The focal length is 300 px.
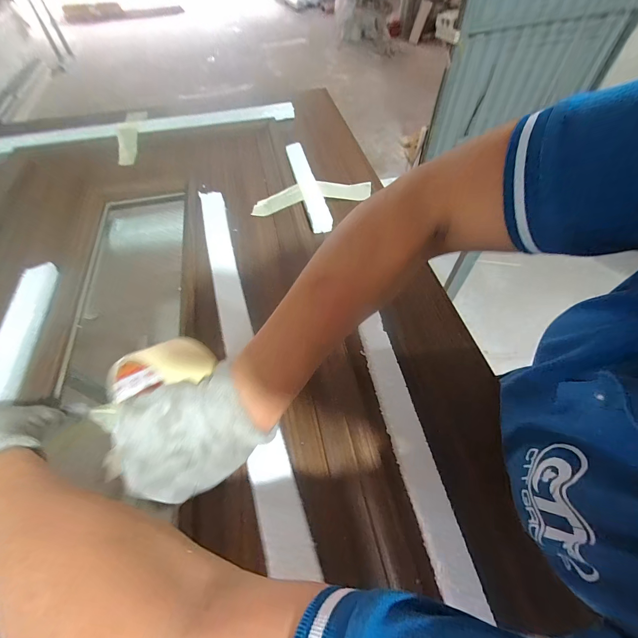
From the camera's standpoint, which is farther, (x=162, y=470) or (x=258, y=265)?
(x=258, y=265)

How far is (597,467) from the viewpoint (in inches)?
7.01

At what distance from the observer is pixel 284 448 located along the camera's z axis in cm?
27.6

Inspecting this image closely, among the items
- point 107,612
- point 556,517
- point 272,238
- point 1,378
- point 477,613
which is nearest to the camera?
point 107,612

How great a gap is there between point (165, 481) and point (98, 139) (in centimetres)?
69.1

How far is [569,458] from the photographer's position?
0.197 metres

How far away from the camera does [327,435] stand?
0.966 ft

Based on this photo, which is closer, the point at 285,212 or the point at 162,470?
the point at 162,470

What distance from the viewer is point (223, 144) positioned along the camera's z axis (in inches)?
23.48

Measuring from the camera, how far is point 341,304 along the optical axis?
0.216 metres

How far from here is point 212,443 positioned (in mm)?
200

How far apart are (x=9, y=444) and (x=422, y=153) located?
233.8 centimetres

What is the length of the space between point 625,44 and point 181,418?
2559mm

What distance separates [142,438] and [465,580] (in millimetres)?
251

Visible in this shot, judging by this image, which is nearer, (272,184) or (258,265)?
(258,265)

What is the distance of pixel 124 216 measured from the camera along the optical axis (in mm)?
546

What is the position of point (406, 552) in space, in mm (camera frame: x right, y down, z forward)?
(70, 186, 240)

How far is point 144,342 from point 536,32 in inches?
90.41

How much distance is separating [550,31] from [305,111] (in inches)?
63.44

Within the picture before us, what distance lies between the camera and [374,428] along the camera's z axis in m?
0.293

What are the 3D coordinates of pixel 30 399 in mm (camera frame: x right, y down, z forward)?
(-307, 86, 321)

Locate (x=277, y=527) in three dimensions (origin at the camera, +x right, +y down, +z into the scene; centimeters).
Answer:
(-3.3, 16.6, 24.0)

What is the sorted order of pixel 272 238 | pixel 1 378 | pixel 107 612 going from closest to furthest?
1. pixel 107 612
2. pixel 1 378
3. pixel 272 238
